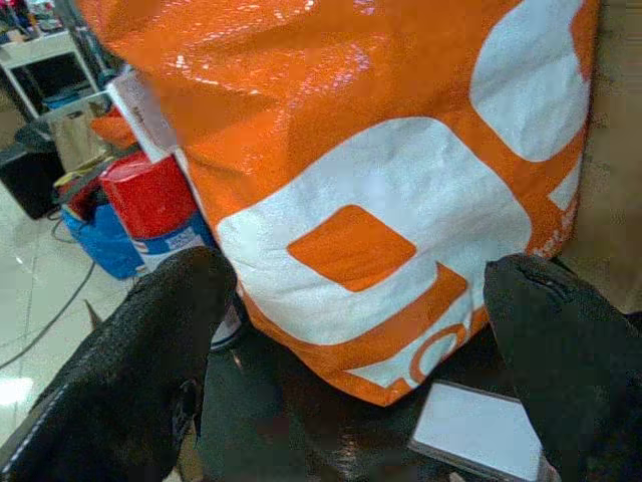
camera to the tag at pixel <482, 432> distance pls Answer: 31.5 cm
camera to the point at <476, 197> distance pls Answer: 26.1 cm
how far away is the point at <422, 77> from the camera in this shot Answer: 20.7 cm
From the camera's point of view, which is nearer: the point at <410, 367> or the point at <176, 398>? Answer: the point at <176, 398>
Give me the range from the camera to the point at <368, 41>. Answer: 19.2 cm
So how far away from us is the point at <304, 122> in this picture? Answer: 20.7 cm
